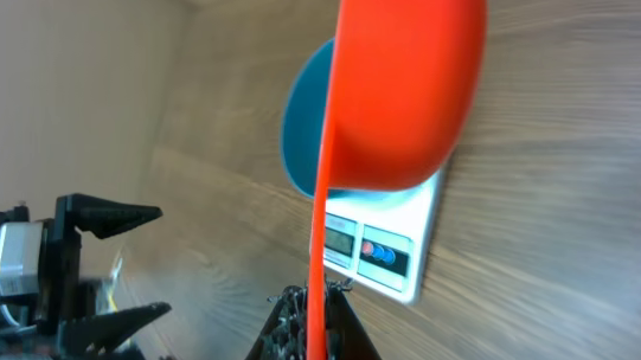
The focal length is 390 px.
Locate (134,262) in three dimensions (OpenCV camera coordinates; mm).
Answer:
(-456, 201, 947)

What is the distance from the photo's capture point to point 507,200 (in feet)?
1.095

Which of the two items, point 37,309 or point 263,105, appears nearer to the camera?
point 37,309

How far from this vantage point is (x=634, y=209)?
0.269 m

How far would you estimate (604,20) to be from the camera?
0.303m

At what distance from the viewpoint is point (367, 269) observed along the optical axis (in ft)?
1.340

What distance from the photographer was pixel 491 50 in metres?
0.371

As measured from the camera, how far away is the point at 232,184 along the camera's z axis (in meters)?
0.680

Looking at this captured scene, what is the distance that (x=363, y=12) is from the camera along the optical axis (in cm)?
9.4

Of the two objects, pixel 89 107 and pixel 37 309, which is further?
pixel 89 107

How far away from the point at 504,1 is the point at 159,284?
0.795 m

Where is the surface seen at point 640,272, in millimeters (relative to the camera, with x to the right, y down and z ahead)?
(219, 64, 261)

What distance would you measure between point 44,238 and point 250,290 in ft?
1.052

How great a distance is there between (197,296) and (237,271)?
133mm

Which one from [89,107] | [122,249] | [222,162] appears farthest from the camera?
[122,249]

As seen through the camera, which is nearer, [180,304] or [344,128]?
[344,128]

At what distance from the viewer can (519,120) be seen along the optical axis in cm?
33.9

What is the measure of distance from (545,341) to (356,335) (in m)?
0.296

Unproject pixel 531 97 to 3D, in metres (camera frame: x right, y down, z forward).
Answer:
(0.187, -0.073, 0.335)

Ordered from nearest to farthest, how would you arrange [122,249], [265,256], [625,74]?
[625,74]
[265,256]
[122,249]

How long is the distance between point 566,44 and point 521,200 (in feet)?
0.458

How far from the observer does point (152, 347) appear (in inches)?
30.77

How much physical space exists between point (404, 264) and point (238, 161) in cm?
39.5
